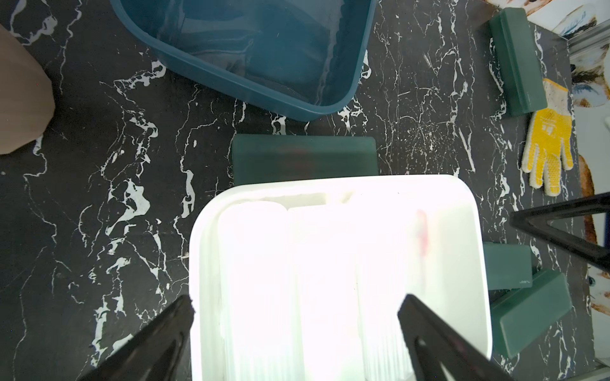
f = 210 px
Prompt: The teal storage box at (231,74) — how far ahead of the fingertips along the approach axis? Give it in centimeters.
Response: roughly 16.5 cm

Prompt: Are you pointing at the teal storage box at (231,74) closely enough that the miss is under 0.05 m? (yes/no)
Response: no

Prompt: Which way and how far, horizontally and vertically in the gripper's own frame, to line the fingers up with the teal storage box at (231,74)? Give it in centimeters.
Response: left: 6.4 cm / up: 8.4 cm

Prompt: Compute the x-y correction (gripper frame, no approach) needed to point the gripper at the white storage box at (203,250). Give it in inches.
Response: left: 3.3 in / down: 1.8 in

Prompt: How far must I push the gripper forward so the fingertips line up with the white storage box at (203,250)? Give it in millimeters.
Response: roughly 82 mm

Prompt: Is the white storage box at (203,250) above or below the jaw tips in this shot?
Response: above

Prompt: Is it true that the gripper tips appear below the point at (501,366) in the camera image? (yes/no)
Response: no

